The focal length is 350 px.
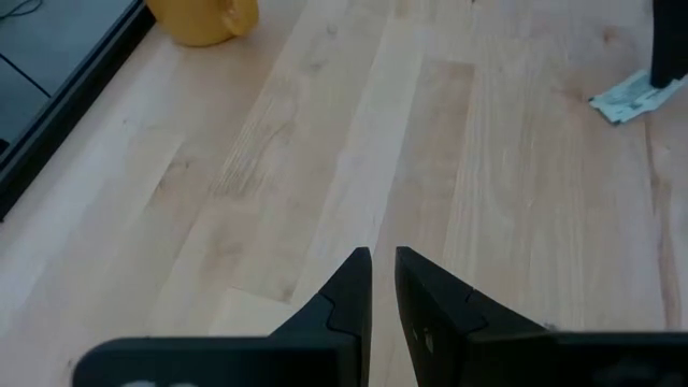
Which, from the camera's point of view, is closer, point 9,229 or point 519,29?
point 9,229

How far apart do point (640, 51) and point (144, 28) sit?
0.498 m

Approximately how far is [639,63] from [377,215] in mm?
281

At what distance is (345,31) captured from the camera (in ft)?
1.171

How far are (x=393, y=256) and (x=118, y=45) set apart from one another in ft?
1.150

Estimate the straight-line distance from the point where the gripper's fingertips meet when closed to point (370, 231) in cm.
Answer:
14.2

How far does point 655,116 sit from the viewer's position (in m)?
0.284

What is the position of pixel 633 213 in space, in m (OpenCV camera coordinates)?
(0.205, 0.012, 0.246)

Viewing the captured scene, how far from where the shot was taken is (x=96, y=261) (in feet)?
0.830

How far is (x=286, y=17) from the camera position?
0.374 meters

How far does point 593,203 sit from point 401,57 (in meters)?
0.207

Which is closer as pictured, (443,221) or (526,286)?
(526,286)

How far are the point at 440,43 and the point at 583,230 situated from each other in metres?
0.213

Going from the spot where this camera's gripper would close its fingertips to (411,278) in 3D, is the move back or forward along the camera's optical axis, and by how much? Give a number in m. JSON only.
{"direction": "back", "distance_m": 0.025}

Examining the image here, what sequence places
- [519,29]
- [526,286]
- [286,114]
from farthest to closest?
[519,29] → [286,114] → [526,286]

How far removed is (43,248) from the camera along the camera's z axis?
26.1cm

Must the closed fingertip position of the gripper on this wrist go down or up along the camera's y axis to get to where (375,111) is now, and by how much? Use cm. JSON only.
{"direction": "up", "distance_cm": 9.4}

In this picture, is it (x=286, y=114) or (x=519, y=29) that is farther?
(x=519, y=29)

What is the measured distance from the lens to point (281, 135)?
0.301 meters

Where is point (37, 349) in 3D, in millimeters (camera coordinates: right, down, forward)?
(-201, 99, 224)

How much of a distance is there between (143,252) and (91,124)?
15.6cm

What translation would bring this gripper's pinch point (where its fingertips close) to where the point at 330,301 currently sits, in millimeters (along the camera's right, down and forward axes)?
(-13, 2, -40)

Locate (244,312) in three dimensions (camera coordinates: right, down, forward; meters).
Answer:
(-0.067, 0.076, 0.229)

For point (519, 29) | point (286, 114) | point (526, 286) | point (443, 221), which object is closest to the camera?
point (526, 286)

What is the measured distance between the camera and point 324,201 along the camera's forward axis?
0.266 metres

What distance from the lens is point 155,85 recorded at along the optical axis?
1.117 ft

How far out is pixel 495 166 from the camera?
0.894ft
